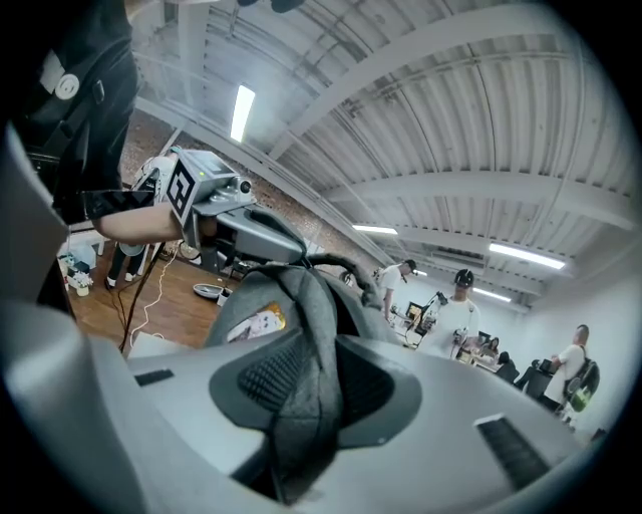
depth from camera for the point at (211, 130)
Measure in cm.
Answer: Measured from the camera, the point at (211, 130) is 205.1 cm away.
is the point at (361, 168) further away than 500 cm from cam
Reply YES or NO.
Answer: NO.
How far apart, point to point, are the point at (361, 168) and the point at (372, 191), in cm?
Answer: A straight line from the point at (361, 168) to the point at (372, 191) would be 44.4 cm long.
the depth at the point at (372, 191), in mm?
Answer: The distance from the camera to the point at (372, 191) is 2467 mm.
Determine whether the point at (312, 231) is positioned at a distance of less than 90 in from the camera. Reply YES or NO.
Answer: NO.
